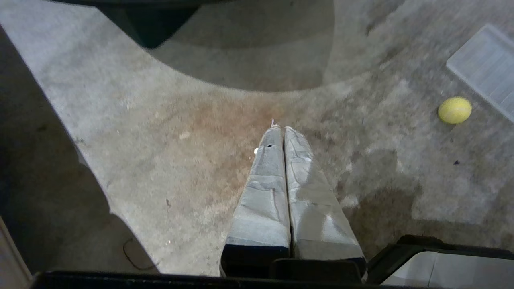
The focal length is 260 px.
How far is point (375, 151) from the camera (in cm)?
64.4
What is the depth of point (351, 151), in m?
0.645
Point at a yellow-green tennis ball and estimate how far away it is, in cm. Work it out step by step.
Location: (454, 111)
Edges: (454, 97), (454, 124)
Span in pixels = 124 − 97 = 27 px
Real span ≈ 6.4 cm
Depth = focal length × real span / span in pixels = 260 × 6.4 / 27 = 61.6 cm
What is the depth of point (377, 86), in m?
0.680
